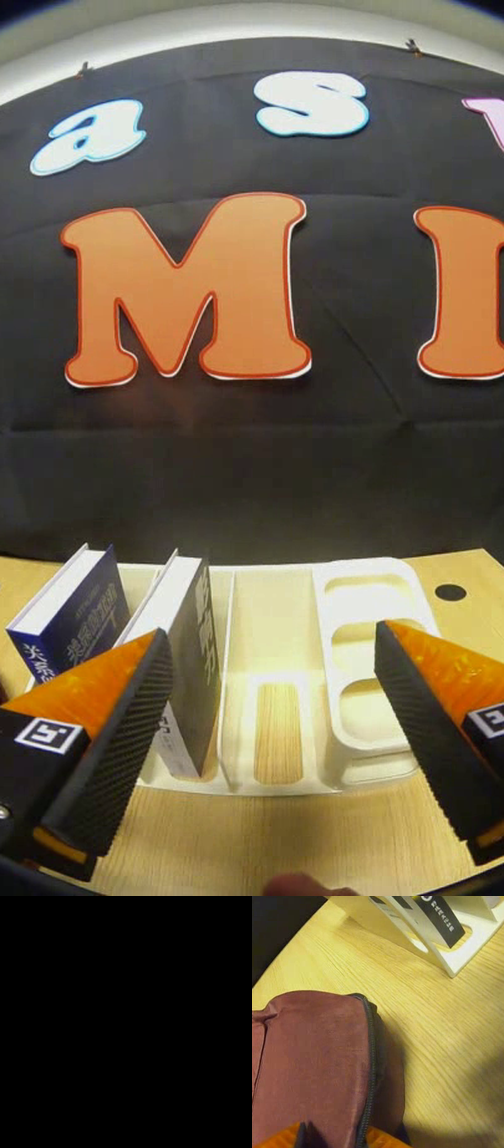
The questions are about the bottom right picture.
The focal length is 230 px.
Roughly how far is the dark red fabric schoolbag at (286, 1079) from the spot at (339, 1053) in the actual scene?
=> 7.0 cm.
I'd like the distance from the camera to the dark red fabric schoolbag at (286, 1079).
=> 18.4 cm.
In the actual world, the spot at (458, 1050) is how far from the spot at (445, 1077)?
=> 3.1 cm.
